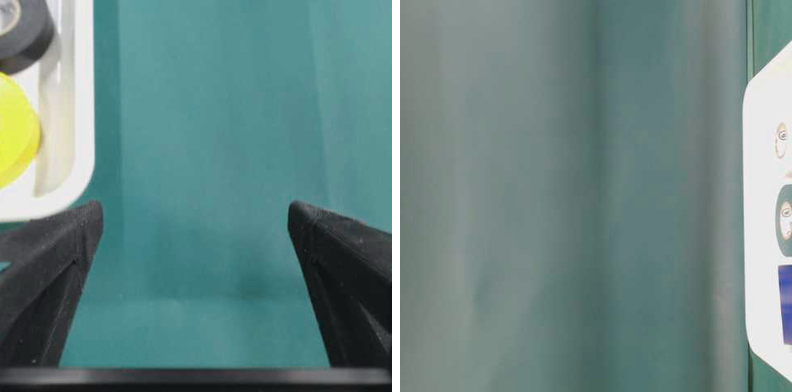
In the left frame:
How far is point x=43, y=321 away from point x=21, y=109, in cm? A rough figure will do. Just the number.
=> 20
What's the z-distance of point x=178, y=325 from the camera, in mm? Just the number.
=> 281
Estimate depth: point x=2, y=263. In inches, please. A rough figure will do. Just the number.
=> 4
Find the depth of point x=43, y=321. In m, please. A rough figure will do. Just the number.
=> 0.13
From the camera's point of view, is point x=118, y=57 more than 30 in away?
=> No.
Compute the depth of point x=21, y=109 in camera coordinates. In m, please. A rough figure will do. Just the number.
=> 0.30
